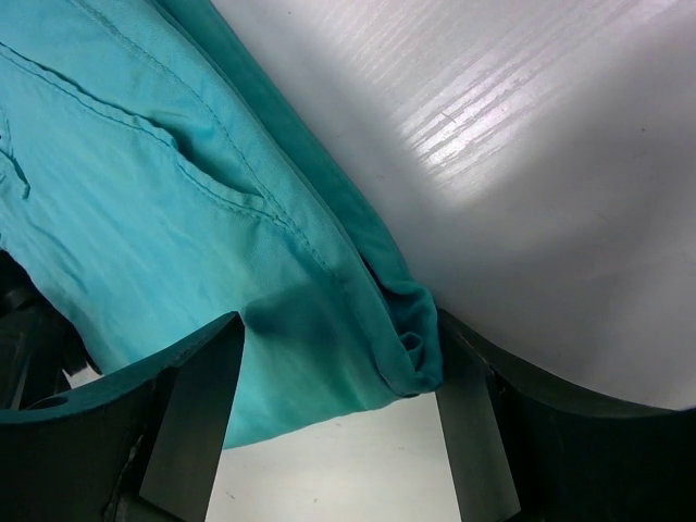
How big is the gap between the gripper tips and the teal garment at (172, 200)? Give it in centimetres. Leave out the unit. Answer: 7.7
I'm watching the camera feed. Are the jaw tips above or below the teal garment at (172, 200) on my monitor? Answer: below
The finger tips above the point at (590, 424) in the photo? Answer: yes
